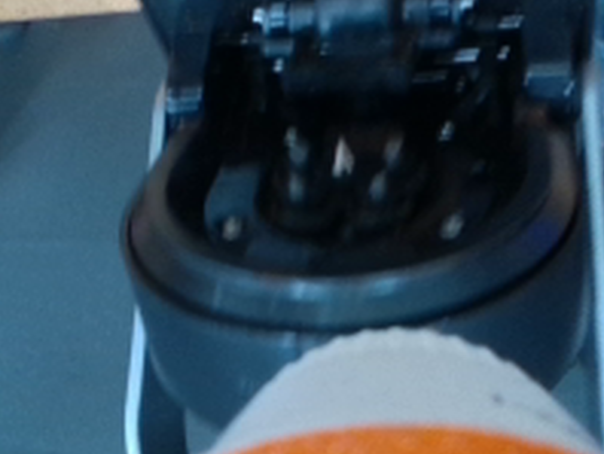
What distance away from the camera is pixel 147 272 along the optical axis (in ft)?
0.66

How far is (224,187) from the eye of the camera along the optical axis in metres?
0.23

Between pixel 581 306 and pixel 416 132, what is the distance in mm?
57

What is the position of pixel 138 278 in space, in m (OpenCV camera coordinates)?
(-0.035, 0.011, 0.200)

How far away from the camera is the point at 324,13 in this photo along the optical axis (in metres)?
0.24

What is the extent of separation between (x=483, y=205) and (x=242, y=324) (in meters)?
0.06

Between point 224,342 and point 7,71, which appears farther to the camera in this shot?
point 7,71

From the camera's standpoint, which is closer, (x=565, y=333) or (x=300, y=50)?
(x=565, y=333)

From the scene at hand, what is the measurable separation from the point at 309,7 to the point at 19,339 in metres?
0.36

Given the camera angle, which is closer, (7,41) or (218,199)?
(218,199)

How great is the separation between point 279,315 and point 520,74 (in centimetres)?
10.1

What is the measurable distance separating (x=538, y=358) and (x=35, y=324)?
0.40 m

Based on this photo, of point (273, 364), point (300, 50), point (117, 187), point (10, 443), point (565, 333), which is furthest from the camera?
point (117, 187)

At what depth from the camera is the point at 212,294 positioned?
187mm

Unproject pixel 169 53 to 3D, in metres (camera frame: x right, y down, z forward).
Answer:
(-0.038, -0.050, 0.267)

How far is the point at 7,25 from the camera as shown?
2.268ft

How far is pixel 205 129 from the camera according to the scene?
0.25 meters

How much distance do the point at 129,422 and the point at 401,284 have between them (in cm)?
9.4

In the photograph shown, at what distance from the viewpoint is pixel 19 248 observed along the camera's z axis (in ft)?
1.90

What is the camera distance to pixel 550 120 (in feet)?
0.75

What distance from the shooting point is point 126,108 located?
617 millimetres

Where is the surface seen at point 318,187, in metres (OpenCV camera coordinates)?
(0.004, -0.009, 0.214)

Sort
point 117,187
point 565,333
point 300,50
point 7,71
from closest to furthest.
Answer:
point 565,333 → point 300,50 → point 117,187 → point 7,71
